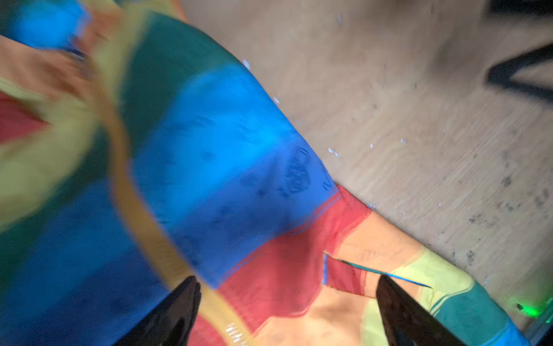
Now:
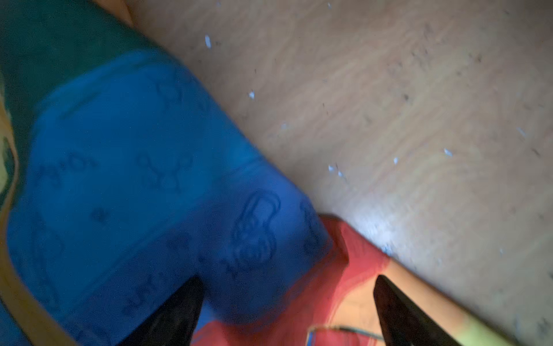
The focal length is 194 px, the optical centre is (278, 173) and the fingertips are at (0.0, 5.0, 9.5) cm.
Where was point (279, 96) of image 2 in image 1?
[295, 102]
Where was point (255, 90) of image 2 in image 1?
[279, 98]
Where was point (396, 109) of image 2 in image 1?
[370, 113]
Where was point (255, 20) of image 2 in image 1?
[278, 53]
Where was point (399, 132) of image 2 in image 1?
[372, 128]
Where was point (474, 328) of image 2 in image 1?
[428, 257]
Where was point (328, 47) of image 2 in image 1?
[326, 74]
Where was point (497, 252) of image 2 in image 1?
[437, 206]
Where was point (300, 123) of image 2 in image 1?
[310, 120]
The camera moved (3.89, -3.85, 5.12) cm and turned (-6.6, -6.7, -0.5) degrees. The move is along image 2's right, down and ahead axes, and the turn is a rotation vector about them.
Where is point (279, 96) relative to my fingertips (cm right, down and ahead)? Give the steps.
Same point in image 1: (295, 102)
Lens distortion: small
With the camera's turn undone = (295, 102) rotated by (6.6, 6.7, 0.5) degrees = (320, 74)
Disparity in x = 320 - 279 = 41 px
Pixels from centre = 320 - 278 = 42 px
Depth = (focal length * move right - pixels from centre * move ahead) / disparity = (194 * 3.89 - 42 * 5.12) / 41 = (754.66 - 215.04) / 41 = 539.62 / 41 = 13.2 cm
Right of the camera: about 0.1 cm
Down from the camera: about -4.9 cm
Offset = (right, down, depth) - fingertips = (0.1, -4.9, 13.2) - (0.0, 5.0, 9.5) = (0.1, -9.9, 3.7) cm
Between the fingers? no
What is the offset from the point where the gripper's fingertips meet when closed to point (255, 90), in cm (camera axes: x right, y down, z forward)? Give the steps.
Same point in image 1: (279, 98)
Lens distortion: small
With the camera's turn undone = (279, 98) rotated by (6.6, 6.7, 0.5) degrees = (303, 70)
Disparity in x = 303 - 255 = 48 px
Pixels from centre = 303 - 278 = 25 px
Depth = (focal length * move right - pixels from centre * move ahead) / disparity = (194 * 3.89 - 25 * 5.12) / 48 = (754.66 - 128) / 48 = 626.66 / 48 = 13.1 cm
Right of the camera: about -1.6 cm
Down from the camera: about -5.2 cm
Offset = (right, down, depth) - fingertips = (-1.6, -5.2, 13.1) - (0.0, 5.0, 9.5) = (-1.6, -10.2, 3.6) cm
Between the fingers? no
